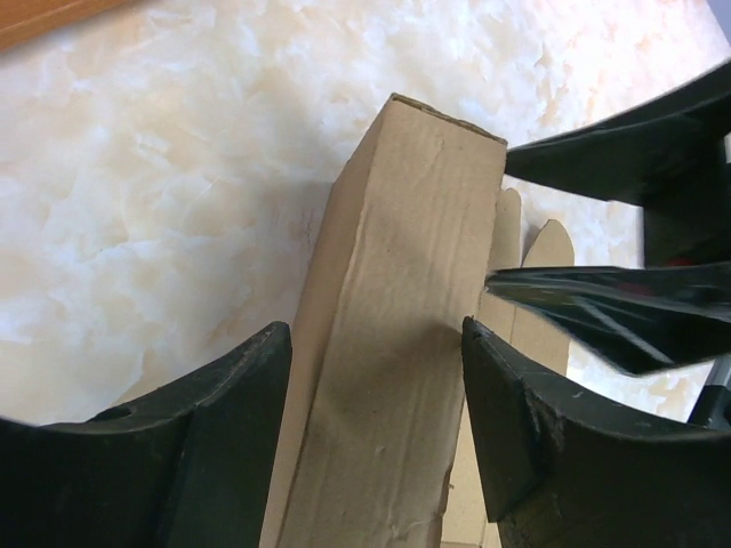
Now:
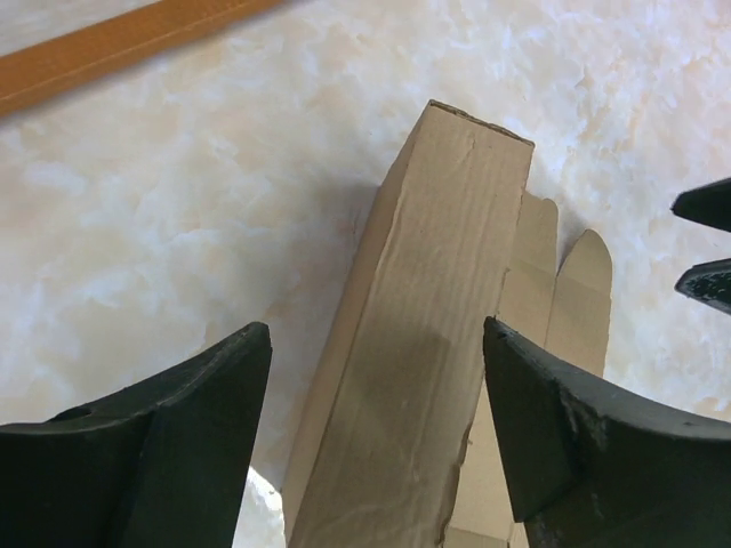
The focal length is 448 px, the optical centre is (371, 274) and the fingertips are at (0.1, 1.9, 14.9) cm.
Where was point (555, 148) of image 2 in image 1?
[516, 133]
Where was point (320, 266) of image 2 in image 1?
[273, 276]
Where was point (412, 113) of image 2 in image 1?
[368, 99]
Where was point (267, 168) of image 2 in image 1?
[205, 166]
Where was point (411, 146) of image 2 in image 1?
[373, 146]
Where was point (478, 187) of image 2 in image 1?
[449, 195]
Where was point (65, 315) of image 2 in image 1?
out of view
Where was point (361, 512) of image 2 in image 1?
out of view
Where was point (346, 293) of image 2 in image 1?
[304, 307]
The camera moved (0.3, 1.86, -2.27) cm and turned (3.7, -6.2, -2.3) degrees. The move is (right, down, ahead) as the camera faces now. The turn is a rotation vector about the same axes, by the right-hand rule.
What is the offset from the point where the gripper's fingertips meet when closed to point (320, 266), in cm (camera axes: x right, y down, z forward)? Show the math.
Same point in image 1: (273, 276)
Lens distortion: small
Corrected for the turn = (273, 276) rotated by (-3.7, 6.2, 2.3) degrees = (322, 302)
Parallax in y = 302 - 266 = 36 px
Pixels from centre = 302 - 274 = 28 px
Depth = (focal length * move down - pixels from centre * move ahead) / parallax = (448 * 1.86 - 28 * (-2.27)) / 36 = (833.28 - (-63.56)) / 36 = 896.84 / 36 = 24.9 cm
Right of the camera = (x - centre x) * depth / focal length = (320 - 371) * 24.9 / 448 = -2.8 cm
Down from the camera = (y - centre y) * depth / focal length = (266 - 274) * 24.9 / 448 = -0.4 cm
From the fingertips = (right, down, depth) - fingertips = (-2.8, -0.4, 24.9) - (0.1, 1.9, 14.9) = (-2.9, -2.3, 10.0) cm
If I closed now, would that point be between the fingertips? no
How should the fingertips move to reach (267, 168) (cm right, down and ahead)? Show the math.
Same point in image 1: (205, 166)
Lens distortion: small
Corrected for the turn = (205, 166) rotated by (-3.7, 6.2, 2.3) degrees = (264, 194)
Parallax in y = 194 - 168 = 26 px
Pixels from centre = 194 - 274 = -80 px
Depth = (focal length * move down - pixels from centre * move ahead) / parallax = (448 * 1.86 - (-80) * (-2.27)) / 26 = (833.28 - 181.6) / 26 = 651.68 / 26 = 25.1 cm
Right of the camera = (x - centre x) * depth / focal length = (267 - 371) * 25.1 / 448 = -5.8 cm
Down from the camera = (y - centre y) * depth / focal length = (168 - 274) * 25.1 / 448 = -5.9 cm
From the fingertips = (right, down, depth) - fingertips = (-5.8, -5.9, 25.1) - (0.1, 1.9, 14.9) = (-5.9, -7.8, 10.2) cm
If I closed now, would that point be between the fingertips? no
